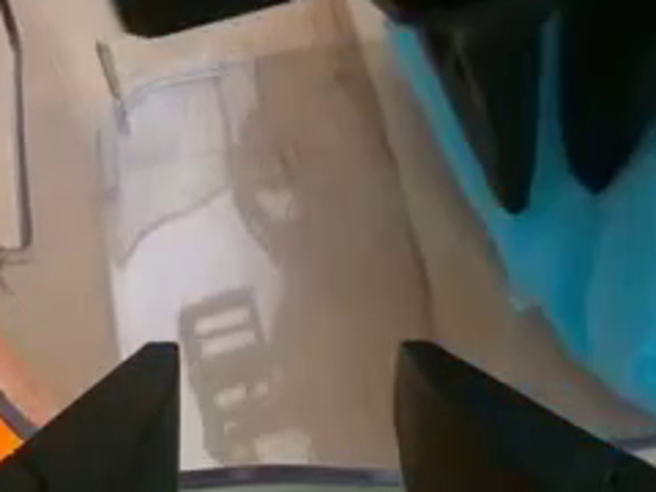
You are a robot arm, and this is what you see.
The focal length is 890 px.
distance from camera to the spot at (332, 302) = 9.3 in
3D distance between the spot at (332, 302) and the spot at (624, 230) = 3.0 in
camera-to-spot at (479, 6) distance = 6.2 in
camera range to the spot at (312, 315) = 9.2 in
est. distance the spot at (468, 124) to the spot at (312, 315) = 2.7 in
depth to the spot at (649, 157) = 7.8 in
